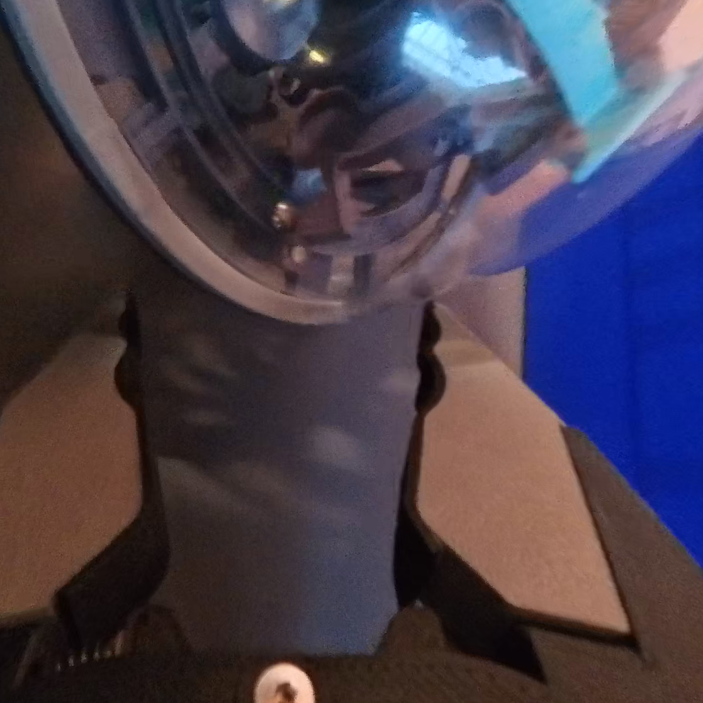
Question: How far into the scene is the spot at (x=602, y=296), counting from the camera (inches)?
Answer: 8.2 inches

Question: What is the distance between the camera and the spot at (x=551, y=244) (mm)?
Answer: 106 millimeters

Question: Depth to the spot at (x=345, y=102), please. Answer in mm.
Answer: 81 millimeters

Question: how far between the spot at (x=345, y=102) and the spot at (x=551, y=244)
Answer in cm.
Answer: 5.1 centimeters

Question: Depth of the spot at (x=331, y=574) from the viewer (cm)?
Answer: 16.1 centimeters

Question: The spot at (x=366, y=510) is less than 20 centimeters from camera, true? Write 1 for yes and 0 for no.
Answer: 1

